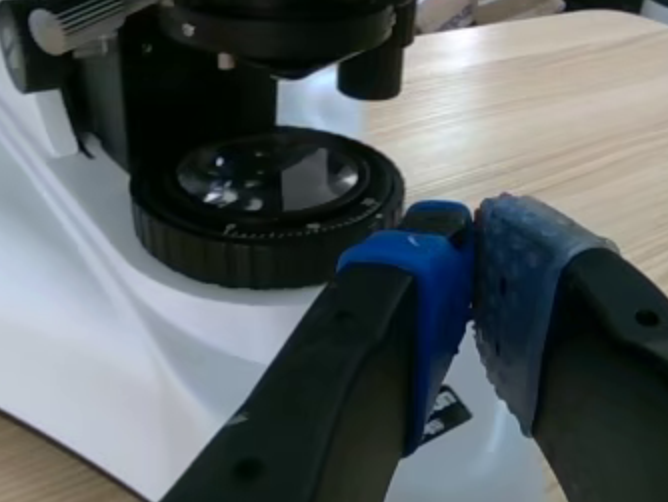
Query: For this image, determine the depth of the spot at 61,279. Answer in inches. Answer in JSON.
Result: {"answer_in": 7.6}
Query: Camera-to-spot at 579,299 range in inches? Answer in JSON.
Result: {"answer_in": 3.8}
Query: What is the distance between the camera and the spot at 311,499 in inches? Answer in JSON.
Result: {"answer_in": 2.6}
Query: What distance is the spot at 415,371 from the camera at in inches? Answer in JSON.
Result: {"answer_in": 4.3}
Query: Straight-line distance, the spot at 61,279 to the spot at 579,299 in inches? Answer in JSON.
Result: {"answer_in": 5.4}
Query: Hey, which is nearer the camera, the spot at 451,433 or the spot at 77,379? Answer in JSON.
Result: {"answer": "spot at 451,433"}
